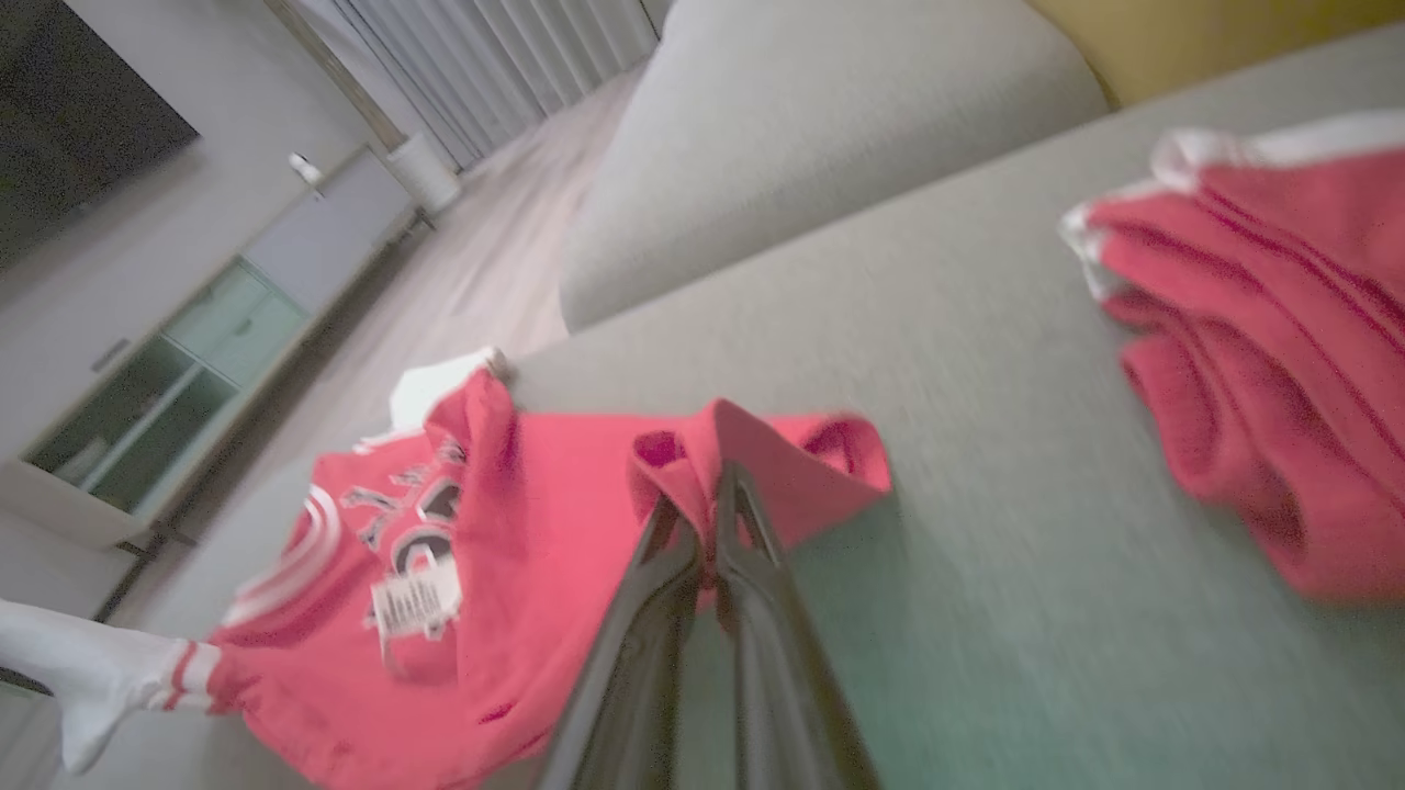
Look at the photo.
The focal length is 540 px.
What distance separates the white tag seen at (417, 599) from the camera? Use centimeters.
21.5 cm

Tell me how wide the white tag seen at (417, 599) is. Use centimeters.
3.8 cm

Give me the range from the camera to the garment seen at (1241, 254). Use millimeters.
128 mm

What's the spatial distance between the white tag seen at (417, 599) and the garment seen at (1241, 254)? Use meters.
0.285 m

